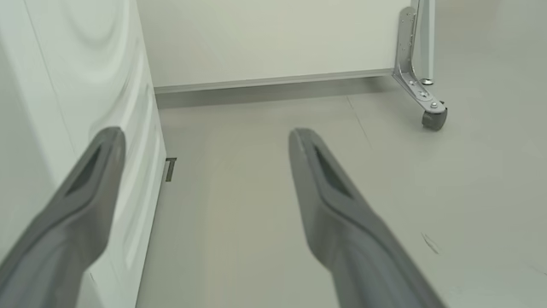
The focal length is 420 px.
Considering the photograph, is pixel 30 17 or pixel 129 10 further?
pixel 129 10

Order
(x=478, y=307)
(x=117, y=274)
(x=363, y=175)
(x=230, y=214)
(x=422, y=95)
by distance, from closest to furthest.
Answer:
(x=117, y=274)
(x=478, y=307)
(x=230, y=214)
(x=363, y=175)
(x=422, y=95)

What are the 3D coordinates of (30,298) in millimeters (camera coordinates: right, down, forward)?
(-38, 23, 61)

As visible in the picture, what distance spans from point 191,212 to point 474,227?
50.9 centimetres

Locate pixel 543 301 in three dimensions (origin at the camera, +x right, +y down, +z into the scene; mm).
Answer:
(374, 208, 676)

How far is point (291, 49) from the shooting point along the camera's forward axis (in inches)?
44.51

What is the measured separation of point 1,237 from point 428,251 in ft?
2.125

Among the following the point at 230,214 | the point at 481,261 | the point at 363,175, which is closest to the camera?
the point at 481,261

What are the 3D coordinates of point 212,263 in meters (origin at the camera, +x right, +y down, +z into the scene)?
(-0.112, 0.192, 0.739)

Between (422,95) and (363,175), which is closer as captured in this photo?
(363,175)

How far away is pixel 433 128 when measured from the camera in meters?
1.071

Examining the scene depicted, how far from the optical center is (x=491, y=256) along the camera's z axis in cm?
74.8

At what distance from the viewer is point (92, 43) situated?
500 mm

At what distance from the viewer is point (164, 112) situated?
1226 millimetres

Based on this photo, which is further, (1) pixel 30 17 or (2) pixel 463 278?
(2) pixel 463 278

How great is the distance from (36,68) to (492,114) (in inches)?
42.17

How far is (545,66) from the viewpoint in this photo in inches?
52.68

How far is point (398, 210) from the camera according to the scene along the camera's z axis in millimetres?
843

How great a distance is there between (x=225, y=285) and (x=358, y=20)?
749mm

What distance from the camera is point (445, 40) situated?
5.155 ft

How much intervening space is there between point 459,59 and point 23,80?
1363mm

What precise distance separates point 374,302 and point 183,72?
112.0cm

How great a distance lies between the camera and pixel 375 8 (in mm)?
1096
